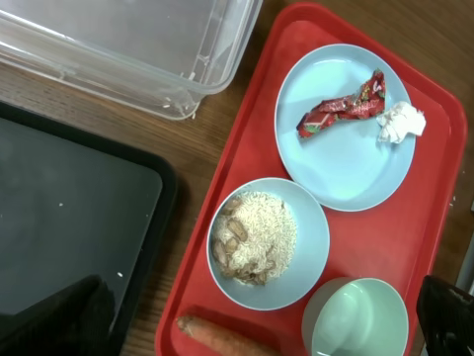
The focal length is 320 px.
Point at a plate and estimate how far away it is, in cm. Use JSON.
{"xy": [351, 168], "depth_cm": 37.2}
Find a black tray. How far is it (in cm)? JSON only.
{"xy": [131, 194], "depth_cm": 28.9}
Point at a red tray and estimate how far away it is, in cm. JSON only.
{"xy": [386, 236], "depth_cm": 39.4}
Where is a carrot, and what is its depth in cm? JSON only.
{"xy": [223, 341], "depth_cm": 29.6}
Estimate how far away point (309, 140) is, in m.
0.352
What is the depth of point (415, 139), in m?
0.379
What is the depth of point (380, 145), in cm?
38.8
